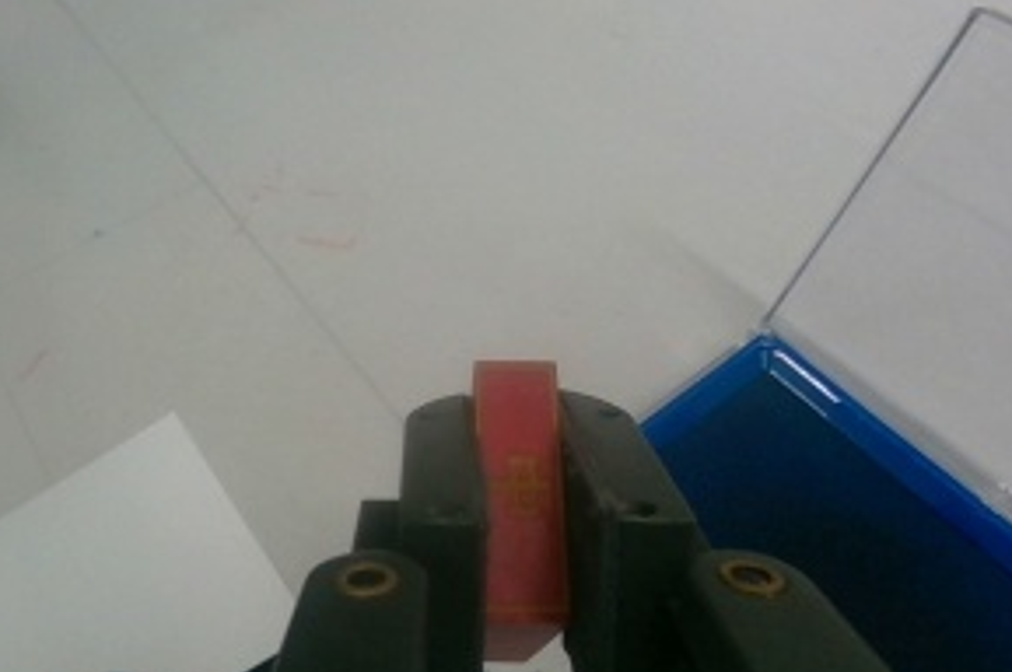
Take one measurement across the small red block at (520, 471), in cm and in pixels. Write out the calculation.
Real size ≈ 4.0 cm
Edge pixels: (514, 363), (531, 657)
Size in pixels = √((531 − 514)² + (657 − 363)²) = 294 px
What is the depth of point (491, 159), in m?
0.27
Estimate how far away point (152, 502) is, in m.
0.21
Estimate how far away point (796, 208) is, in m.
0.25
